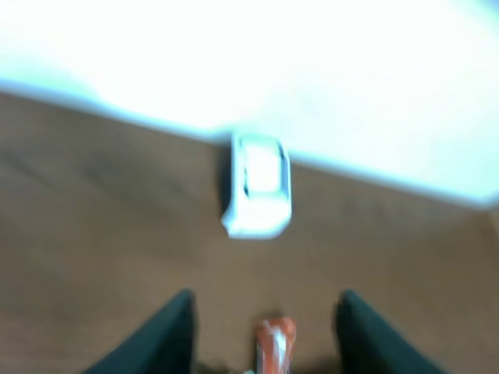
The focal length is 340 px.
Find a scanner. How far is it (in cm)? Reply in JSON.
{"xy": [258, 197], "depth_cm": 45.8}
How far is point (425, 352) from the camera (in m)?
0.563
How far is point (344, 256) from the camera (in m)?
0.575
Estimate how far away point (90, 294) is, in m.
0.361
